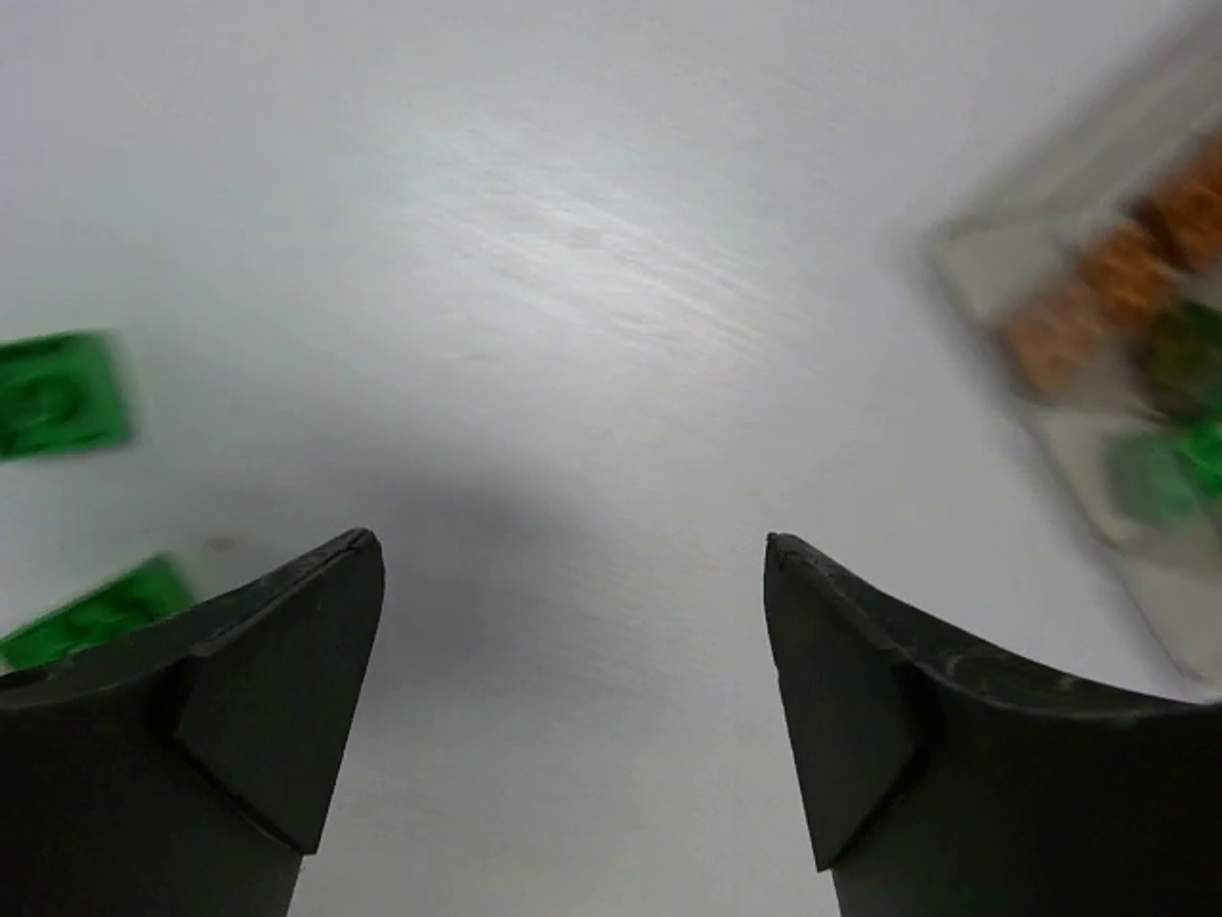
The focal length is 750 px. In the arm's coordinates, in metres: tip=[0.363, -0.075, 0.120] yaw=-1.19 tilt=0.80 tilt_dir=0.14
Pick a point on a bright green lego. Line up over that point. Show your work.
Bright green lego: at (62, 402)
Where the gripper would land: (509, 480)
Gap right in the picture ~ -0.127 m
Gap up in the picture ~ 0.027 m
Picture right, in the arm's axes = (cos(yaw), sin(yaw)) = (cos(-1.19), sin(-1.19)) = (0.372, -0.928)
Picture up, in the arm's axes = (-sin(yaw), cos(yaw)) = (0.928, 0.372)
Move = gap right * picture right + gap up * picture up = -0.127 * (0.372, -0.928) + 0.027 * (0.928, 0.372) = (-0.022, 0.128) m
Goal = tip + move = (0.363, -0.075) + (-0.022, 0.128) = (0.341, 0.053) m
Distance to move = sqrt((-0.022)**2 + 0.128**2) = 0.130 m
Already lined up (within 0.02 m)? 0.130 >= 0.02, so no
